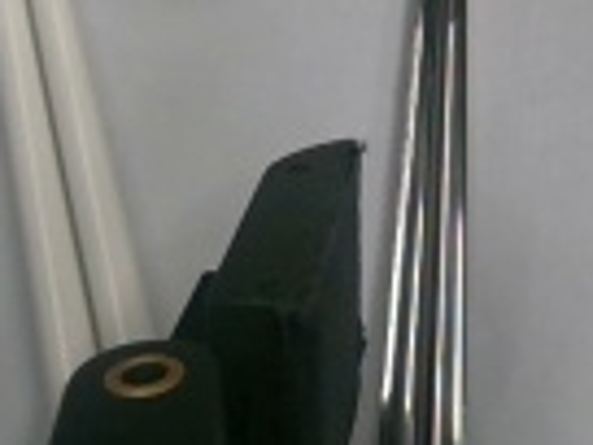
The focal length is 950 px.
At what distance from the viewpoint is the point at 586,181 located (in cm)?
15.6

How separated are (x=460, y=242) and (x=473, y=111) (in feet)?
0.085

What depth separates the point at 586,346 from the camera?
0.470 feet

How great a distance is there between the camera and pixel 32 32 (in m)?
0.161

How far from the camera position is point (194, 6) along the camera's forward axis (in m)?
0.165

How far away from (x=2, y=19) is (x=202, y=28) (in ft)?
0.105

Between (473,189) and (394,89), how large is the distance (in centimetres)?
2.3

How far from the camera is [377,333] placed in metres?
0.136

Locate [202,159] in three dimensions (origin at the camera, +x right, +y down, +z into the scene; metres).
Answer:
(-0.014, -0.010, 0.153)

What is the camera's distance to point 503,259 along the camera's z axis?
14.9cm

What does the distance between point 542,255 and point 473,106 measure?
2.9 cm

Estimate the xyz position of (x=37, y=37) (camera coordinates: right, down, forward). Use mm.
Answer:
(-42, -31, 160)

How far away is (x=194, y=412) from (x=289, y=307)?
0.011m

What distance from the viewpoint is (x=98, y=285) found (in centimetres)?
14.3

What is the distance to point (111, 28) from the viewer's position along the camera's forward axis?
162 millimetres

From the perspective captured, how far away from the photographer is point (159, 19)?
16.4 cm

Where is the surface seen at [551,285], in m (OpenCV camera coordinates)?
(0.040, 0.010, 0.147)

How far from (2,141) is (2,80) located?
0.035 feet
